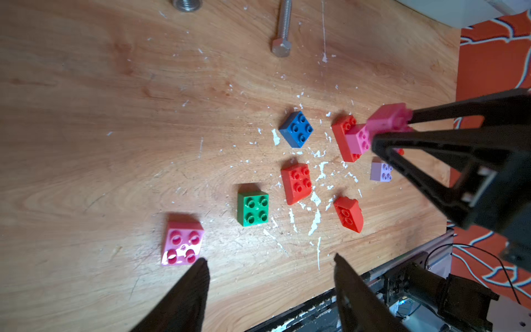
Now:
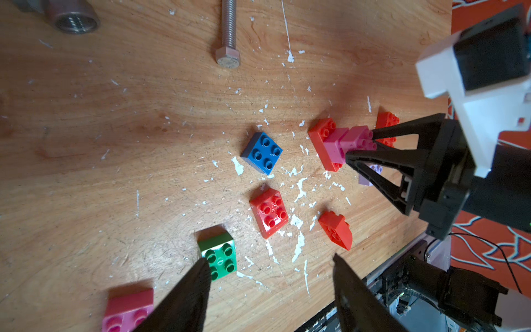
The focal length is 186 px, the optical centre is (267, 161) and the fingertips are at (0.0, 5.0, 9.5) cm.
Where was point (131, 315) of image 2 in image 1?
[188, 234]
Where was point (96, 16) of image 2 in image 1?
[201, 1]
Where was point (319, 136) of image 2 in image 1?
[342, 128]
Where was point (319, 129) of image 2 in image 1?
[341, 122]
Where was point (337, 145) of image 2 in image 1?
[358, 137]
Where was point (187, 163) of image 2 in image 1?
[239, 125]
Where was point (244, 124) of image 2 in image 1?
[284, 104]
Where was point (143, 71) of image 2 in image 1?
[219, 46]
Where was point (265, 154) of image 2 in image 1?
[300, 129]
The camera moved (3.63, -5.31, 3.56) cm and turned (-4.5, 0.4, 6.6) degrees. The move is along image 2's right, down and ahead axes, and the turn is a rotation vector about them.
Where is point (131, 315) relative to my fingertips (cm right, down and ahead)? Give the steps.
In image 1: (188, 234)
Lens distortion: small
Without the rotation = (188, 234) rotated by (4.5, -0.4, -6.6) degrees = (197, 226)
Shift in y = 226 - 315 = -89 px
Pixels from centre = 226 - 161 = 65 px
Depth = (focal length * move down - pixels from centre * move ahead) / shift = (186 * (-5.31) - 65 * 3.56) / (-89) = (-987.66 - 231.4) / (-89) = -1219.06 / (-89) = 13.7 cm
Right of the camera: about -10.0 cm
Down from the camera: about 10.7 cm
From the fingertips = (right, down, depth) - fingertips = (-10.0, 10.7, 13.7) - (0.0, 5.0, 9.5) = (-10.0, 5.7, 4.2) cm
Would the fingertips close on that exact spot? no
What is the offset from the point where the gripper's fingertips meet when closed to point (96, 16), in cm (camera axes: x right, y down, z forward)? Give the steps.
In image 1: (201, 1)
Lens distortion: small
Without the rotation = (201, 1) rotated by (4.5, -0.4, -6.6) degrees = (174, -17)
Shift in x = 174 - 96 = 78 px
Pixels from centre = 174 - 267 = -93 px
Depth = (focal length * move right - pixels from centre * move ahead) / shift = (186 * 3.63 - (-93) * 3.56) / 78 = (675.18 - (-331.08)) / 78 = 1006.26 / 78 = 12.9 cm
Right of the camera: about -11.9 cm
Down from the camera: about -9.4 cm
From the fingertips = (right, down, depth) - fingertips = (-11.9, -9.4, 12.9) - (0.0, 5.0, 9.5) = (-11.9, -14.4, 3.4) cm
Would the fingertips close on that exact spot? no
